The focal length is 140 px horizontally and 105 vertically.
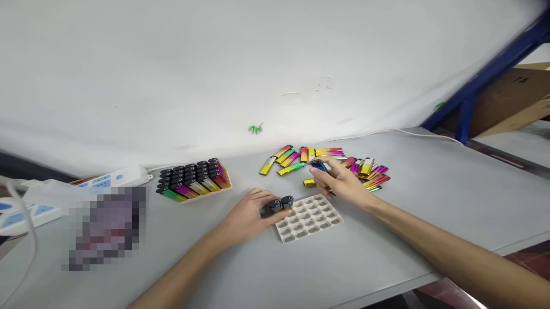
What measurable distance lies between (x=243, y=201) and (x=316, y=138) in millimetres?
328

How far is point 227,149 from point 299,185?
261mm

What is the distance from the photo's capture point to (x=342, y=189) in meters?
0.219

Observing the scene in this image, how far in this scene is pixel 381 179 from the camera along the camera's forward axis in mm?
313

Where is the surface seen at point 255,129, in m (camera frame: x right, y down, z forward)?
(-0.060, -0.090, 0.364)

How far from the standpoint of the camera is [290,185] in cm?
32.6

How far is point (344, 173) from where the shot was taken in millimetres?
238

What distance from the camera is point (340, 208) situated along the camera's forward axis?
27.8cm

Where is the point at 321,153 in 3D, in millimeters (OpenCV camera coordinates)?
(130, -7, 409)

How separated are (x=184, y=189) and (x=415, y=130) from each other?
31.27 inches

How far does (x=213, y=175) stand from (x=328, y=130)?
0.368 m

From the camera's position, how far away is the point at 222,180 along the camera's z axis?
0.290 metres

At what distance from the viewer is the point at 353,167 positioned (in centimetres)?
34.7

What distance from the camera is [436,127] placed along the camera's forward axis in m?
0.527

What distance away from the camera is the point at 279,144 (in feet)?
1.423

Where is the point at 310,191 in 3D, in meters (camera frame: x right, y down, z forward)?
(0.074, 0.113, 0.315)
